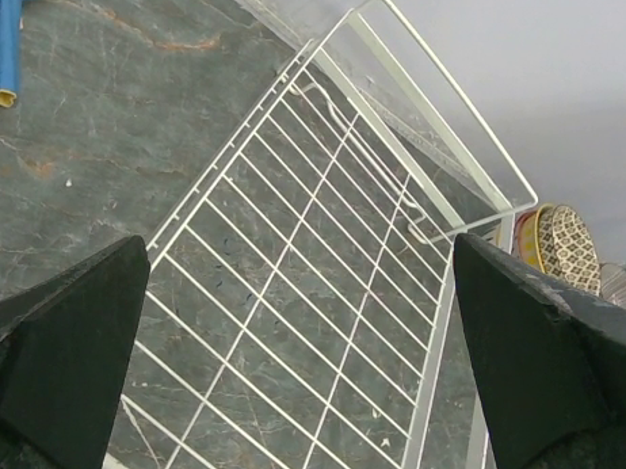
1. How close are the fingertips to the dish rack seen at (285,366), distance-wise in centimeters? No need to be exact. Format: JSON
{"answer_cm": 29}
